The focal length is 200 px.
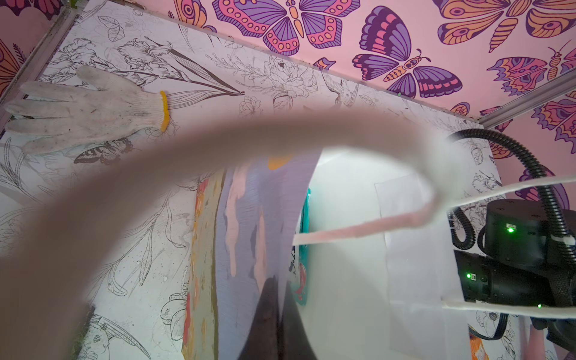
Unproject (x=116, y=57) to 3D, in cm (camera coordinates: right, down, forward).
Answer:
(-31.0, -21.6, 39.3)

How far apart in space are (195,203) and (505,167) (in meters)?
0.91

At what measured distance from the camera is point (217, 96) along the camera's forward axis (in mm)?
425

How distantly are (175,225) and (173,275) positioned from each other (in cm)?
7.0

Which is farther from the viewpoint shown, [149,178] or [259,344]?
[149,178]

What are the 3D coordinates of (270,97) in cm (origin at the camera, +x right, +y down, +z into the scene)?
(-1.4, -16.8, 46.3)

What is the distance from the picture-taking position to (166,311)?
0.953 ft

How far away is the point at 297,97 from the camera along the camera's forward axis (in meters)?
0.48

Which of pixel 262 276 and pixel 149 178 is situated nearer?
pixel 262 276

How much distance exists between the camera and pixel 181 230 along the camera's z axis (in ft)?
1.08

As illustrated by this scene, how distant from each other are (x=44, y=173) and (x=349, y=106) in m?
0.60

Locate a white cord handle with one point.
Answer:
(358,230)

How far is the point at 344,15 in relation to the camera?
0.45 metres

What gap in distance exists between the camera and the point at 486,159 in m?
0.61

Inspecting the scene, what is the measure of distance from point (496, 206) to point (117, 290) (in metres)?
0.51

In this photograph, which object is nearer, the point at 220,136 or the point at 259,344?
the point at 259,344

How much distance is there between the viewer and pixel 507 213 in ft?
0.76

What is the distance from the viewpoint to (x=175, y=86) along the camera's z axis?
40.7cm
